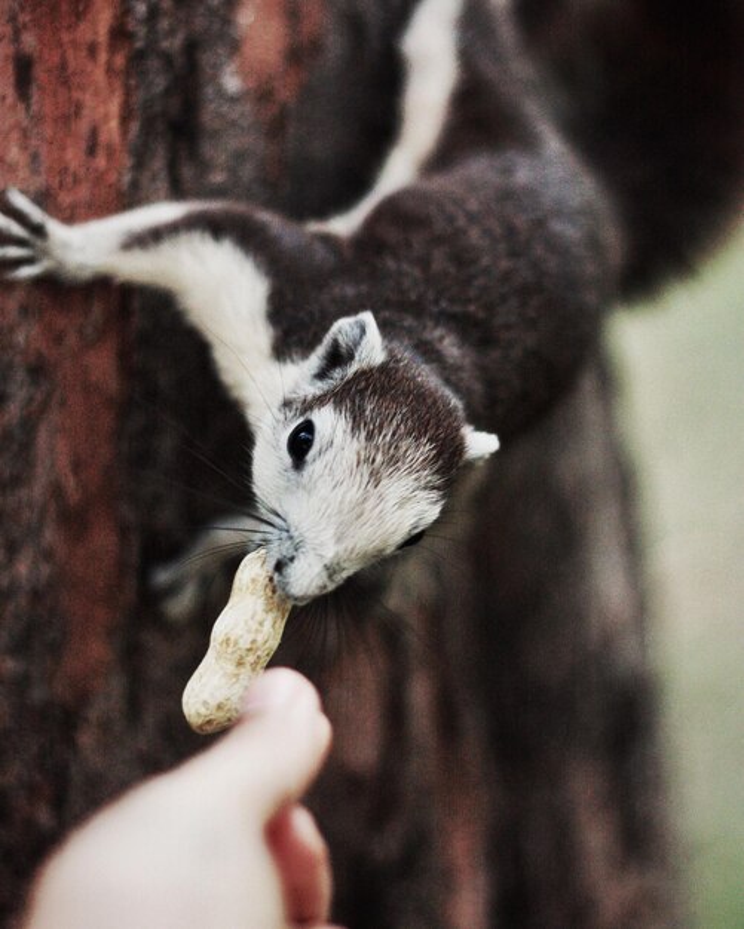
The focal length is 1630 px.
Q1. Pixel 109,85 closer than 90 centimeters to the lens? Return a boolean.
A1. True

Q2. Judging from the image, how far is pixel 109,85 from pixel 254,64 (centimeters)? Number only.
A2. 5.6

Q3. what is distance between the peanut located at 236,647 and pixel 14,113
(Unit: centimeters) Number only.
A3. 13.8

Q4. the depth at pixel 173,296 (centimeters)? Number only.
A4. 43.8

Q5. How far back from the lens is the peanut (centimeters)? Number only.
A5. 34.4

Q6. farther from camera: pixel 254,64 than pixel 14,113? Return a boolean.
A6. True

